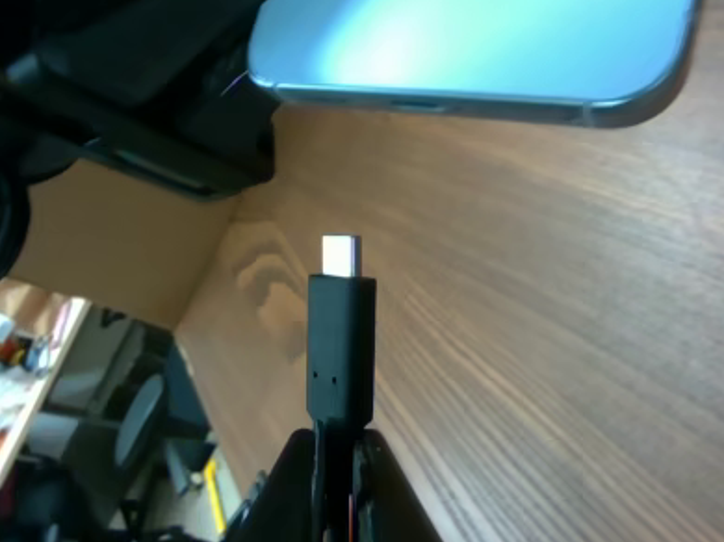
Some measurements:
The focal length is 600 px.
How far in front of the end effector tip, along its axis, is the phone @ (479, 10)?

It's 0.019 metres.

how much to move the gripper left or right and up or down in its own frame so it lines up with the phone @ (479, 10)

Go 0.020 metres to the right and 0.065 metres up.

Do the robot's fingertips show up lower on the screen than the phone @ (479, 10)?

Yes.

